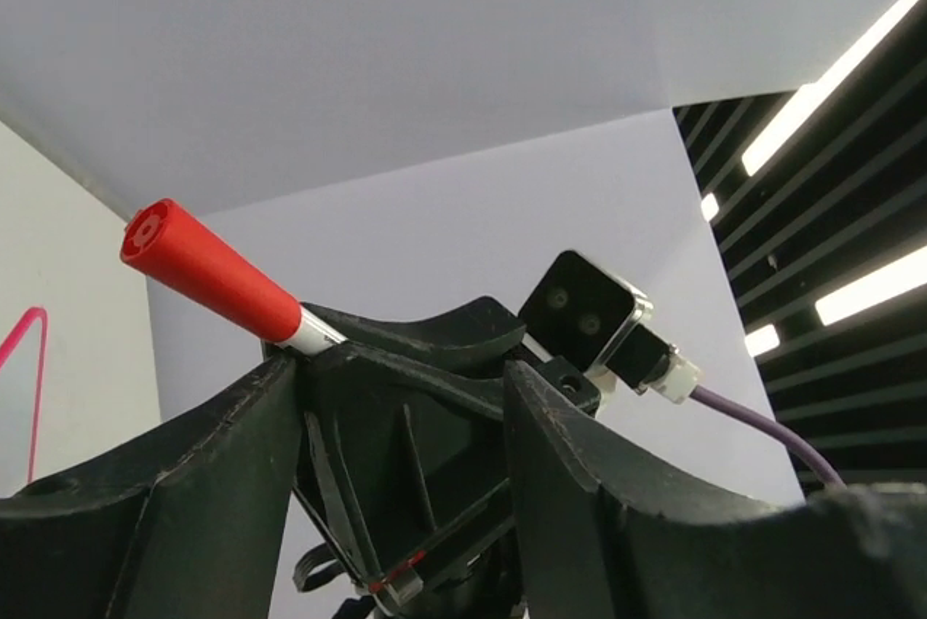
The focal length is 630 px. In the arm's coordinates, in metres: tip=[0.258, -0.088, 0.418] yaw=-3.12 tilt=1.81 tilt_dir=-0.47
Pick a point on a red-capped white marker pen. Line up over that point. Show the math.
Red-capped white marker pen: at (175, 251)
Going straight down, the gripper lands at: (375, 377)
Offset right in the picture ≈ -0.024 m
Offset up in the picture ≈ -0.048 m (measured in the arm's xy plane; from this camera angle, the point appears above the landing spot)
Picture right, in the arm's axes = (cos(yaw), sin(yaw)) = (cos(-3.12), sin(-3.12)) = (-1.000, -0.022)
Picture up, in the arm's axes = (-sin(yaw), cos(yaw)) = (0.022, -1.000)
Move = offset right × picture right + offset up × picture up = -0.024 × (-1.000, -0.022) + (-0.048) × (0.022, -1.000) = (0.023, 0.049) m
Target = tip + move = (0.258, -0.088) + (0.023, 0.049) = (0.281, -0.039) m
Distance to move = √(0.023² + 0.049²) = 0.054 m
Lined up already (within 0.02 m)? 0.054 ≥ 0.02, so no
